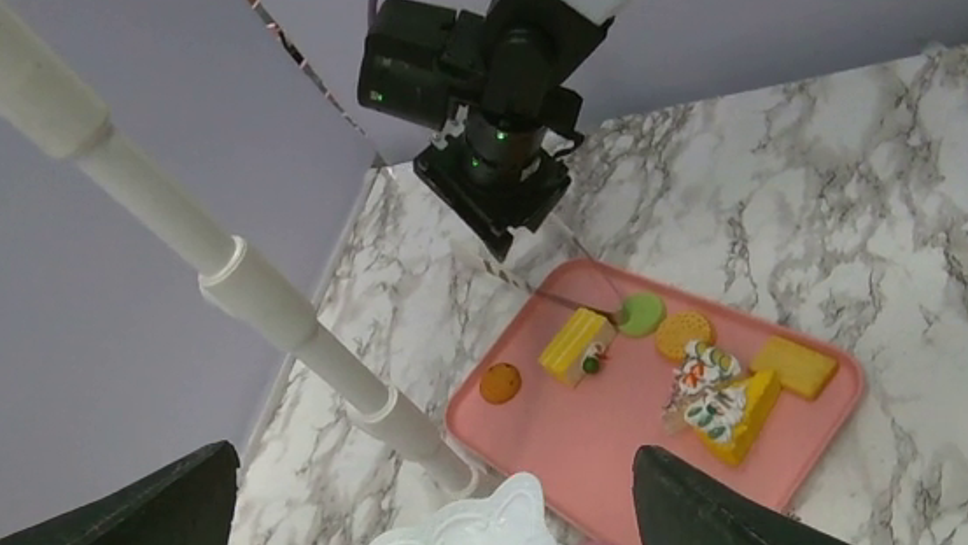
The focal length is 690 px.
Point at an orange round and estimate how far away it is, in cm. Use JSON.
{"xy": [687, 326], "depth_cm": 57.6}
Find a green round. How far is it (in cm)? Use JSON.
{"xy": [643, 309], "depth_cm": 61.3}
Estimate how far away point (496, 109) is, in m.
0.423
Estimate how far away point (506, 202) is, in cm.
53.4
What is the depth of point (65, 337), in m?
0.645
